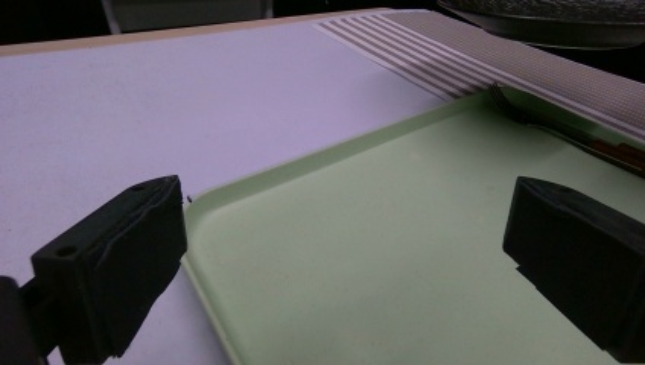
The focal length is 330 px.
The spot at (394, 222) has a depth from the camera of 8.5 in.
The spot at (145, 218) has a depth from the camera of 2.8 in.
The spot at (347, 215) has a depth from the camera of 8.6 in.
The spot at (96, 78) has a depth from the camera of 13.1 in.
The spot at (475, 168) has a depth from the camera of 10.5 in.
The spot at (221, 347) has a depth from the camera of 6.0 in.
